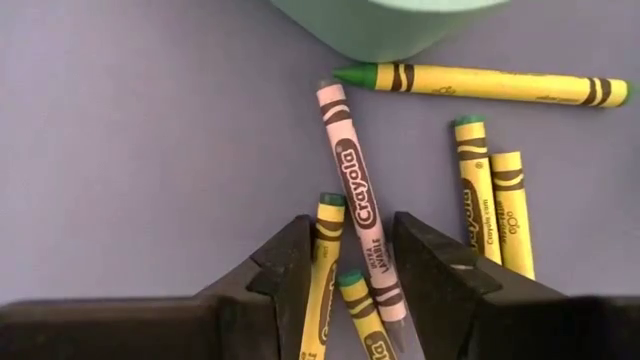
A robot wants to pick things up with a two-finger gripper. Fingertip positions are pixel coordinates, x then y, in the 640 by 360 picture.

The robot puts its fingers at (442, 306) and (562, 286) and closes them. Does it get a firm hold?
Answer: No

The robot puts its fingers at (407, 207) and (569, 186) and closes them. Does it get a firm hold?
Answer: Yes

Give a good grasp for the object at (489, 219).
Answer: [[428, 205], [549, 185]]

